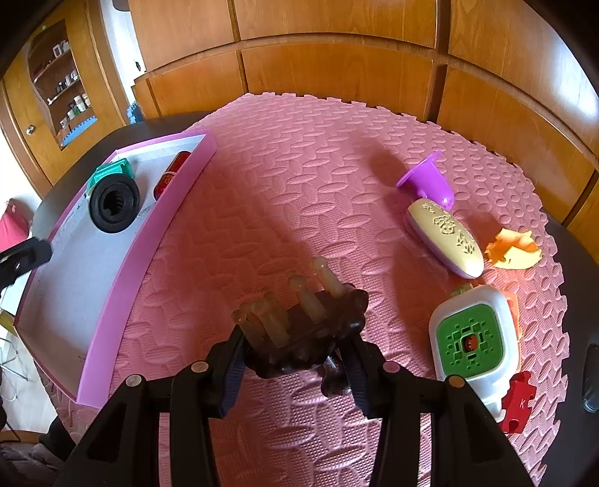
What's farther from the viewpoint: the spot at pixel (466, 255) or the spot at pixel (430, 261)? The spot at pixel (430, 261)
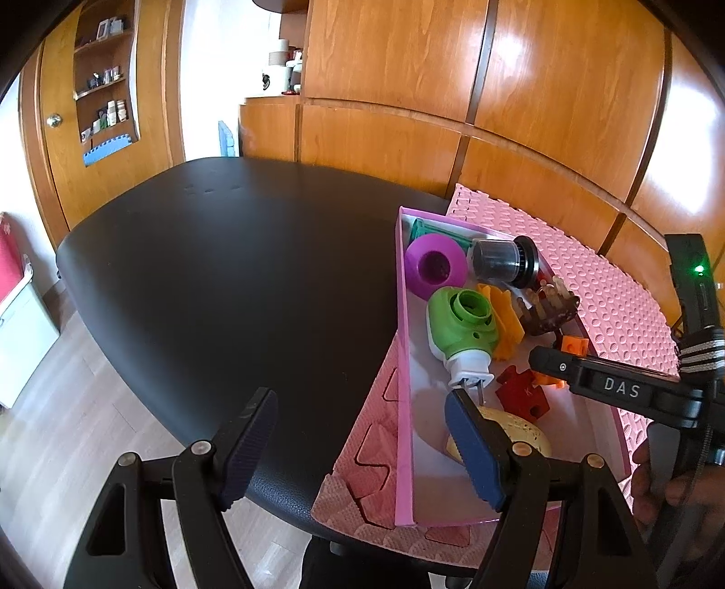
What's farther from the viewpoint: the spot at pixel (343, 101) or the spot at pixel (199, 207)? The spot at pixel (343, 101)
